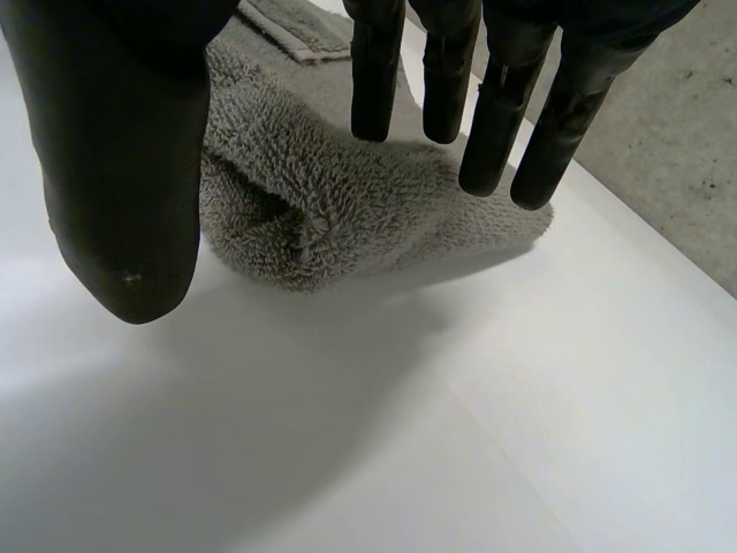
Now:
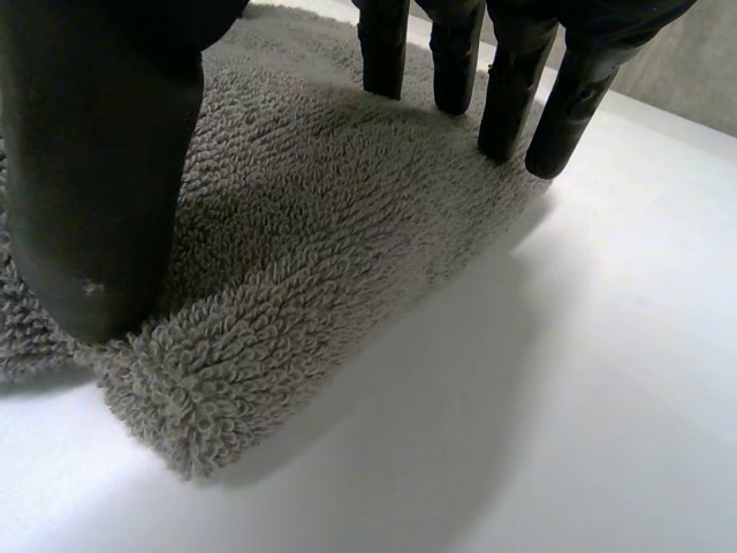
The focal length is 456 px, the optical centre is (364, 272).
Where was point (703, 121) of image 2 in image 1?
[593, 171]
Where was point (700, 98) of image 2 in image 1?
[596, 151]
